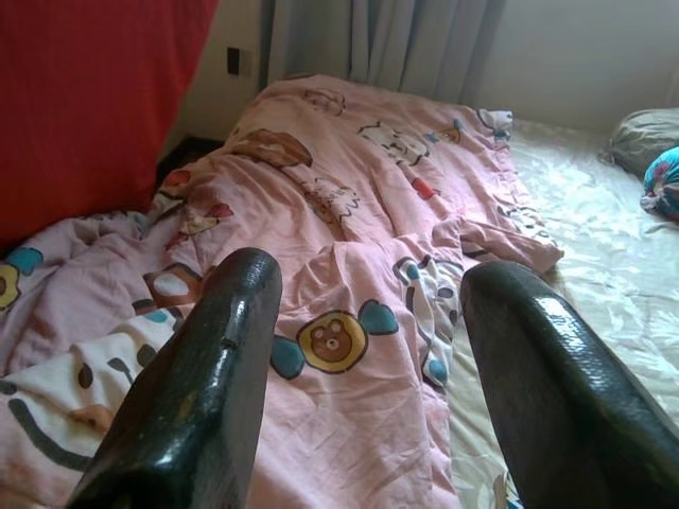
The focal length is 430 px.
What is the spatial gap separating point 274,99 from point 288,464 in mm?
987

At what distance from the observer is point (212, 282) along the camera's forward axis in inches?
3.57

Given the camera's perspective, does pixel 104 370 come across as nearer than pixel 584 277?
Yes

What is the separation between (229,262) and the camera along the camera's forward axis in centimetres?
10.0

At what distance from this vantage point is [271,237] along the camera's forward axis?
0.659m

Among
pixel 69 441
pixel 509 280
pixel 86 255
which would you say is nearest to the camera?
pixel 509 280

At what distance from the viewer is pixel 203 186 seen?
0.754 metres

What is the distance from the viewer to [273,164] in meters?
0.841

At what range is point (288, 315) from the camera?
46.9 centimetres

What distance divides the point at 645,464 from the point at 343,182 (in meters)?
0.789

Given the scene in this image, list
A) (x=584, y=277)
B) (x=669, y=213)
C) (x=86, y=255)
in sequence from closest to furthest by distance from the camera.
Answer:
(x=86, y=255), (x=584, y=277), (x=669, y=213)

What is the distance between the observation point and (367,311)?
486mm

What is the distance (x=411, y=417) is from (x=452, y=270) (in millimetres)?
255

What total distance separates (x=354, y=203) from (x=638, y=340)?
0.511 metres

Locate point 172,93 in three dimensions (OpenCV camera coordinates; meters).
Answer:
(-0.241, -0.226, 0.601)

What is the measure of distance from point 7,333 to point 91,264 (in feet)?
0.464

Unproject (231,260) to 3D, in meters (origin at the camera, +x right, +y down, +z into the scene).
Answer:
(-0.026, 0.002, 0.100)

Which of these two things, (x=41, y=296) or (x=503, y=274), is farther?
(x=41, y=296)

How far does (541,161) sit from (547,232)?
1.340 ft

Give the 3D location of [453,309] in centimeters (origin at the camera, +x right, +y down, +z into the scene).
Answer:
(14.8, 7.5, 56.4)

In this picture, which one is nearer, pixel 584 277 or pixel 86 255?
pixel 86 255

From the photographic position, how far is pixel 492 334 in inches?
3.44

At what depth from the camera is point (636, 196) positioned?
109.4 centimetres
